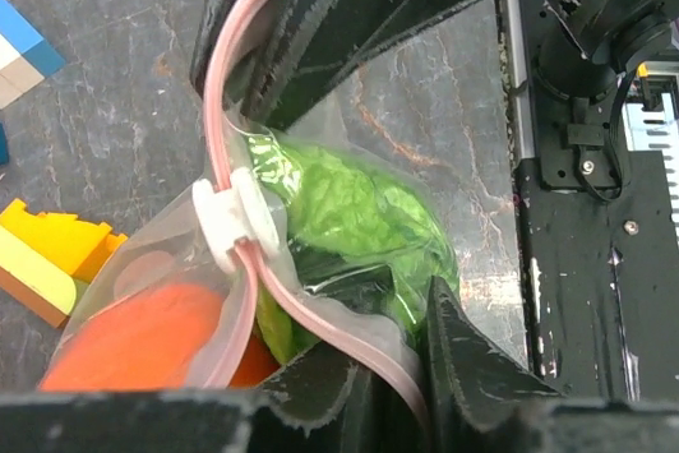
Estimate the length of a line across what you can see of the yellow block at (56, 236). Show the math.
Real size ≈ 3.1 cm
Endpoints: (43, 257), (71, 214)
Apparent size = √((71 − 43)² + (257 − 214)²) = 51 px
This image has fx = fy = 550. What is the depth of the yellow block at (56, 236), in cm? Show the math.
Distance = focal length × real size / apparent size = 550 × 3.1 / 51 = 33.4 cm
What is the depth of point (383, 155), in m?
0.414
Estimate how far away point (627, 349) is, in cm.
38.2
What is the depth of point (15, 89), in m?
0.400
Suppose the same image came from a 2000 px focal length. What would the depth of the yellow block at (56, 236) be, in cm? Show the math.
Distance = focal length × real size / apparent size = 2000 × 3.1 / 51 = 121.6 cm
